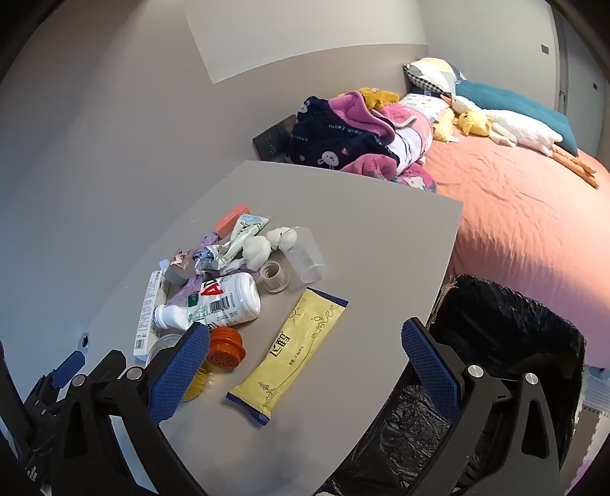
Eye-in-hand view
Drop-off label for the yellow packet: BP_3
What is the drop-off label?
It's BP_3.
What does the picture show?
A robot gripper reaches over a table of small items, with a bin and a bed nearby.
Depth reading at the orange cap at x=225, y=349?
That's 20.1 centimetres.
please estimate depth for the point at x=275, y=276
About 25.7 centimetres.
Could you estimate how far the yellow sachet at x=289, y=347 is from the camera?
Its depth is about 20.6 centimetres.
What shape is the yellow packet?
It is a long, flat rectangle.
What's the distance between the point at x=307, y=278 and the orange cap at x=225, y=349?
Just about 12.0 centimetres.
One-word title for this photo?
Clutter
